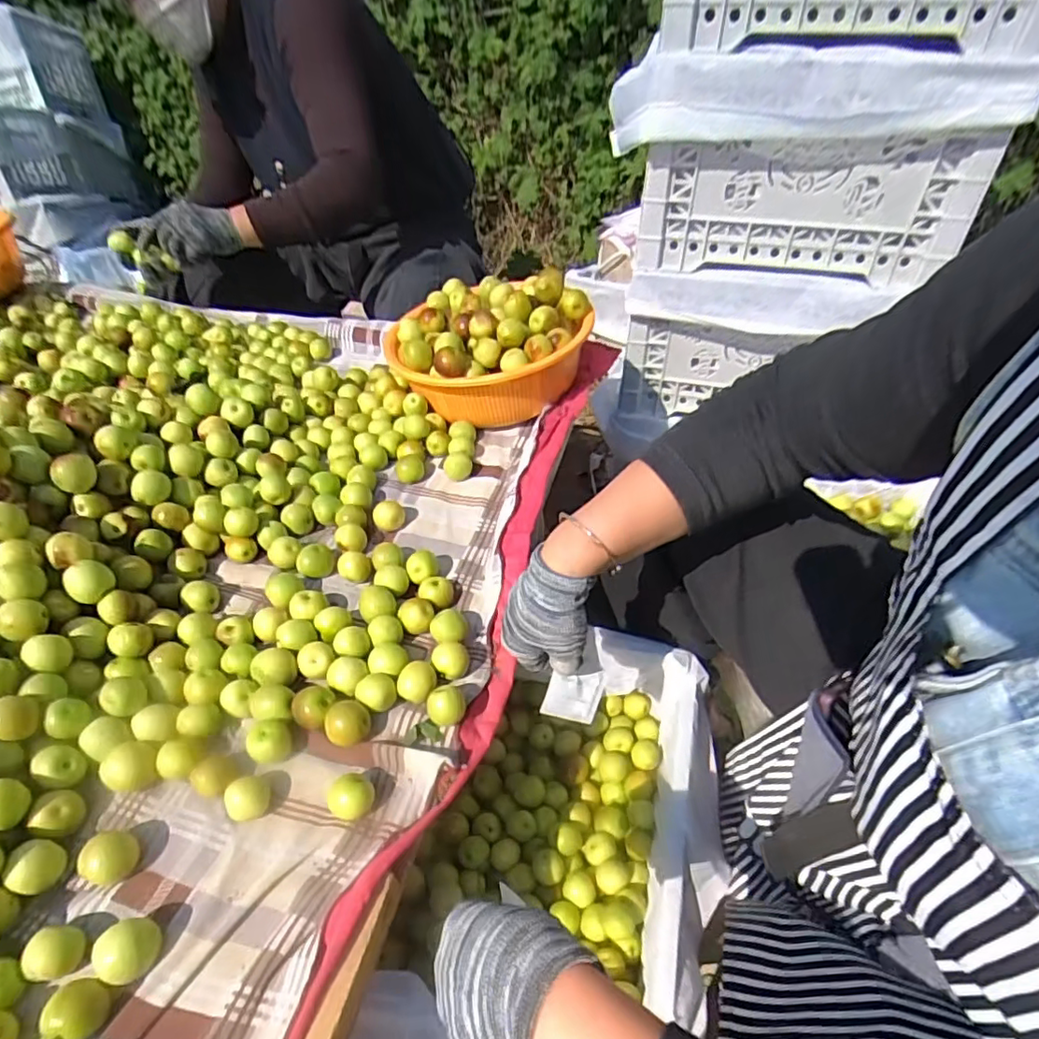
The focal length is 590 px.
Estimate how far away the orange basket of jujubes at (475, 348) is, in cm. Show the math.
Edges: (382, 339), (588, 338)
Real size ≈ 26.0 cm
Size in pixels = √((588 − 382)² + (339 − 338)²) = 206 px
Distance from the camera = focal length × real size ÷ size in pixels = 590 × 26.0 ÷ 206 = 74.5 cm
